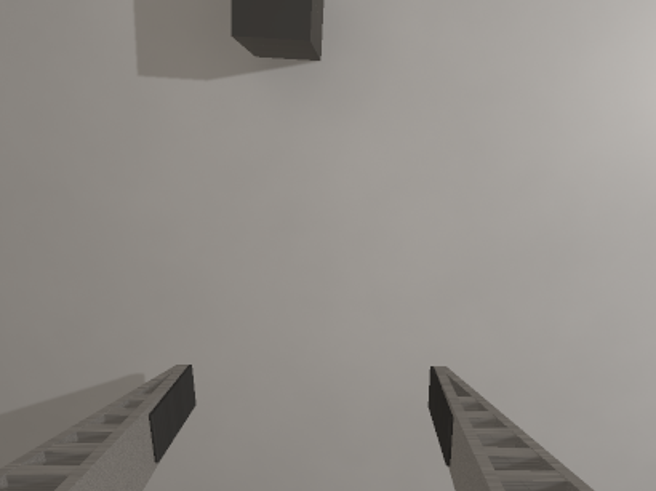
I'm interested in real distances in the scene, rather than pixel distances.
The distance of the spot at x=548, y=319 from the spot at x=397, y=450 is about 110 millimetres.
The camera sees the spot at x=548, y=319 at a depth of 196 millimetres.
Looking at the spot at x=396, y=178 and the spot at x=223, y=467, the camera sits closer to the spot at x=396, y=178.
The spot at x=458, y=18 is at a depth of 172 millimetres.
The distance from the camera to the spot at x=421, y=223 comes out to 192 millimetres.
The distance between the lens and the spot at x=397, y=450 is 222 millimetres.
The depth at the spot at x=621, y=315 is 192 millimetres.
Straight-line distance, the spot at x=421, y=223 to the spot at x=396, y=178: 25 millimetres.
